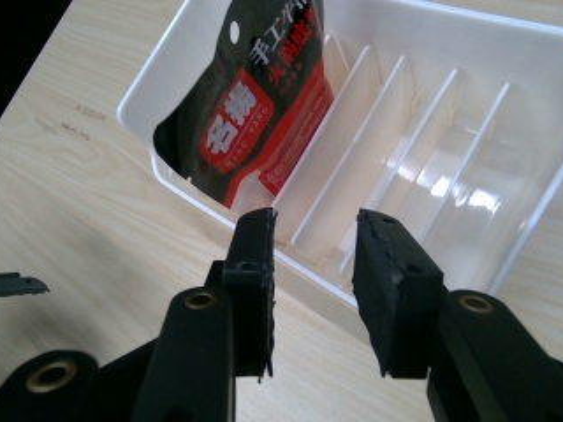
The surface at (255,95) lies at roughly 173 millimeters from the camera.
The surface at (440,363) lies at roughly 70 millimeters from the camera.
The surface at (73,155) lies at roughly 383 millimeters from the camera.
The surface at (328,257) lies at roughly 250 millimeters from the camera.
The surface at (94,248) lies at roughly 340 millimeters from the camera.
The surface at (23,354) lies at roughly 338 millimeters from the camera.
